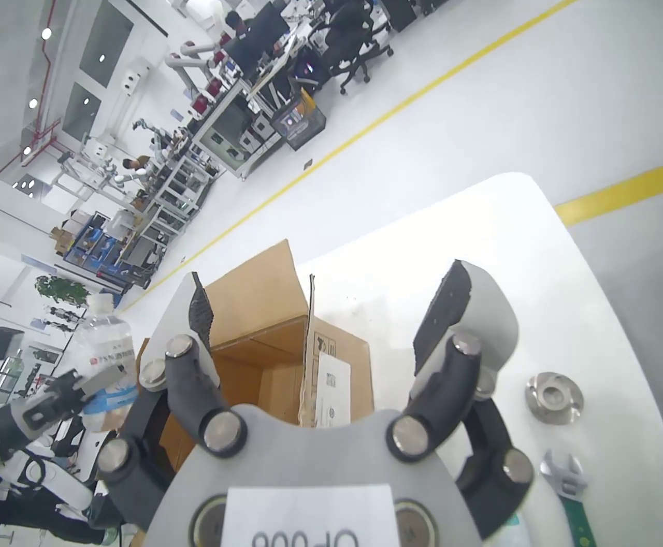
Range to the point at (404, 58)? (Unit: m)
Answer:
2.299
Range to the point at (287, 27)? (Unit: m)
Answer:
2.840
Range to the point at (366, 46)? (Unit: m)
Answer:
2.694
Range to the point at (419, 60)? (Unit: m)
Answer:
2.095
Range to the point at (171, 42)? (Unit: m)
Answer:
4.512
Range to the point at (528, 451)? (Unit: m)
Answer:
0.254
